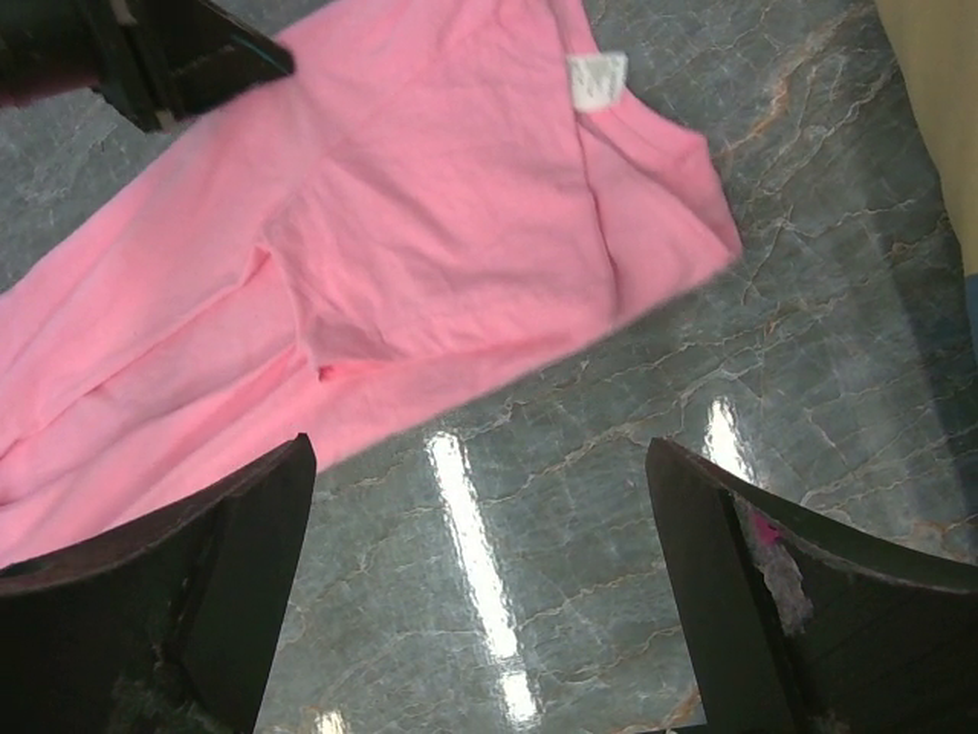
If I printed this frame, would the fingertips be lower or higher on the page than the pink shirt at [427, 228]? lower
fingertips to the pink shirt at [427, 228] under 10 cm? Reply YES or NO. NO
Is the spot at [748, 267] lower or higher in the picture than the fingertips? higher
